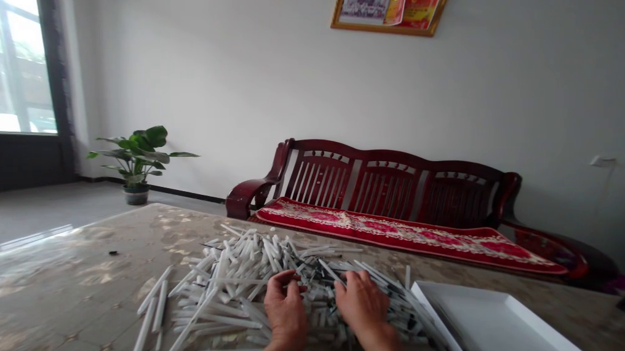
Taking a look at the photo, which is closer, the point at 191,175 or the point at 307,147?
the point at 307,147

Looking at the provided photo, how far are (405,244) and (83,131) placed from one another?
2.958m

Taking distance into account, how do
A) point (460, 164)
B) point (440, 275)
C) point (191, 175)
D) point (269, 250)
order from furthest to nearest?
point (191, 175)
point (460, 164)
point (440, 275)
point (269, 250)

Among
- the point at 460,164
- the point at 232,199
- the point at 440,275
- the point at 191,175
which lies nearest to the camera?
the point at 440,275

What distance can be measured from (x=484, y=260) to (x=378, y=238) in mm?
523

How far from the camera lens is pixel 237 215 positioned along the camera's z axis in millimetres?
980

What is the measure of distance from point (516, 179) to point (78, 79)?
3.565 metres

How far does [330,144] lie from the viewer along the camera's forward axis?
4.935ft

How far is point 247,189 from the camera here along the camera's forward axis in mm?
1042

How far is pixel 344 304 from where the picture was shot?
0.329 m

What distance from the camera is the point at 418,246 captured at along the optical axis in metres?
0.965

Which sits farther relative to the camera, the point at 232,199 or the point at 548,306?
the point at 232,199

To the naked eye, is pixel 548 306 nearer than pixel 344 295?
No

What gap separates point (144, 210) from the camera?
0.708 metres

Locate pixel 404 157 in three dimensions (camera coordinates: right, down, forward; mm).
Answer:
(691, -179, 1467)

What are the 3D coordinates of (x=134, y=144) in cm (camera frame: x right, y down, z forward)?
(-131.5, -30.2, 144.4)

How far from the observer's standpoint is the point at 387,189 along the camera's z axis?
1.462 m

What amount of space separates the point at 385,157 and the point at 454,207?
28.36 inches

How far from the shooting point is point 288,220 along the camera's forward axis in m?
1.011

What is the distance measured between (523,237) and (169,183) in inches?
102.49

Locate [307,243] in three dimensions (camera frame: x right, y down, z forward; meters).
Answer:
(-0.017, 0.294, 0.617)

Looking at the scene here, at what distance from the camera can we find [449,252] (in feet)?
3.129

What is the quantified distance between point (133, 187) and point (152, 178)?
18.8 cm
